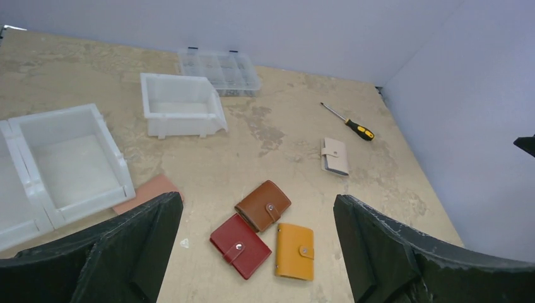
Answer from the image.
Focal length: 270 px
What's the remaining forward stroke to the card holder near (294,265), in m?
Approximately 0.110 m
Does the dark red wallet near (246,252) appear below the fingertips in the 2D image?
Yes
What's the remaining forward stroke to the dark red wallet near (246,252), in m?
Approximately 0.121 m
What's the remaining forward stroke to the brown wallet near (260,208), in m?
Approximately 0.213 m
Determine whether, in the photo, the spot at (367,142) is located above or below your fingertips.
Above
